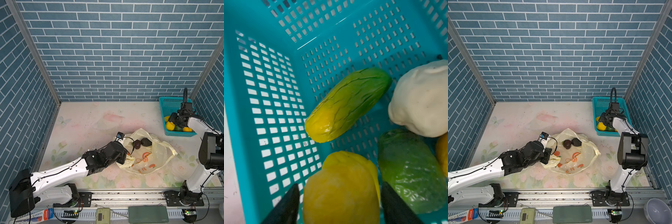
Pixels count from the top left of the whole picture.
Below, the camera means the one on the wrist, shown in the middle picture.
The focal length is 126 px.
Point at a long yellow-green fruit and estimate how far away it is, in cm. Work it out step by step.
Pixel: (347, 105)
Endpoints: (310, 137), (382, 70)
Size in pixels = √((382 − 310)² + (137 − 70)²) = 98 px
Physical size ≈ 11.4 cm
Distance from the camera = focal length × physical size ÷ size in pixels = 126 × 11.4 ÷ 98 = 14.7 cm
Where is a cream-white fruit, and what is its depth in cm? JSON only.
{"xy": [433, 97], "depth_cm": 10.7}
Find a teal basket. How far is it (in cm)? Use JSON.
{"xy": [272, 97], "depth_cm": 15.4}
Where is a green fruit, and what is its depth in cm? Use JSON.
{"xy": [410, 175], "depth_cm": 11.3}
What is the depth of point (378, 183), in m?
0.11
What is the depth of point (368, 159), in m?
0.18
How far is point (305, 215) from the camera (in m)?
0.08
